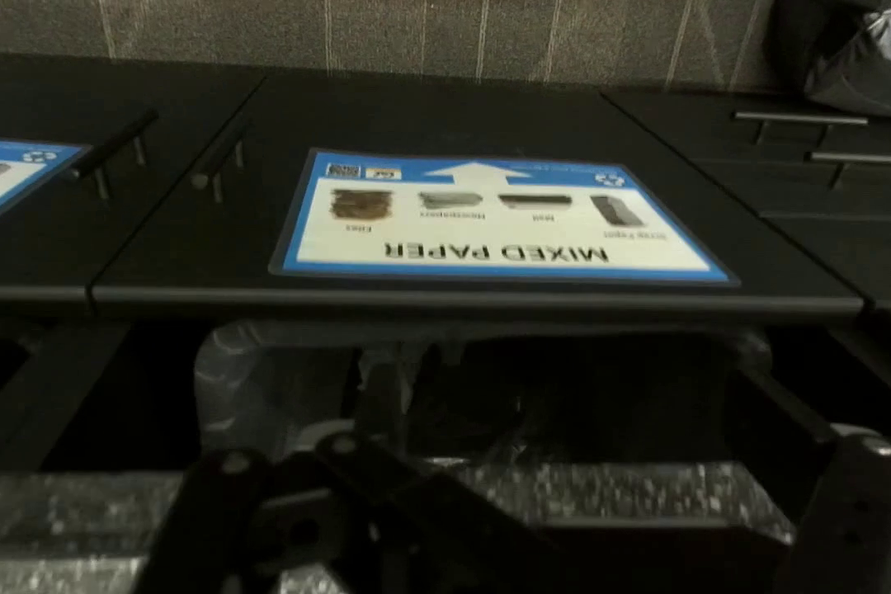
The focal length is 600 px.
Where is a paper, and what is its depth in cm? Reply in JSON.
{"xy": [426, 217], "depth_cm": 43.7}
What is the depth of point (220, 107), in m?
0.644
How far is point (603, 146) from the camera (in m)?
0.620
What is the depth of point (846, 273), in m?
0.407
